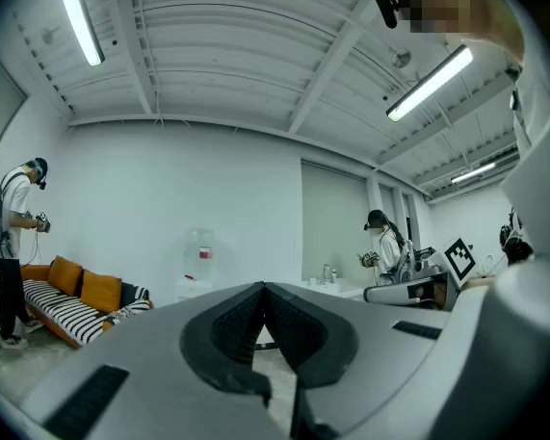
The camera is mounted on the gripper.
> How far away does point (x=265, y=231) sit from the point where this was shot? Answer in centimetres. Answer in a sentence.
Seen from the camera, point (x=265, y=231) lies at a depth of 165.9 centimetres.
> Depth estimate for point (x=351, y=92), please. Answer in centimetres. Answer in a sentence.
Point (x=351, y=92) appears at a camera distance of 132.3 centimetres.
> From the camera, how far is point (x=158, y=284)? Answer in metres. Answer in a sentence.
The distance between the lens and point (x=158, y=284) is 1.189 metres.
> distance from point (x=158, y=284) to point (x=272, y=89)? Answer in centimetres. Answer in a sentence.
The distance of point (x=158, y=284) from point (x=272, y=89) is about 254.2 centimetres.
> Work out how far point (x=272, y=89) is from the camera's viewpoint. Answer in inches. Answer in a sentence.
Relative to the camera, point (x=272, y=89) sits at a depth of 53.6 inches.
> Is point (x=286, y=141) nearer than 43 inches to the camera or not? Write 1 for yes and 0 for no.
0
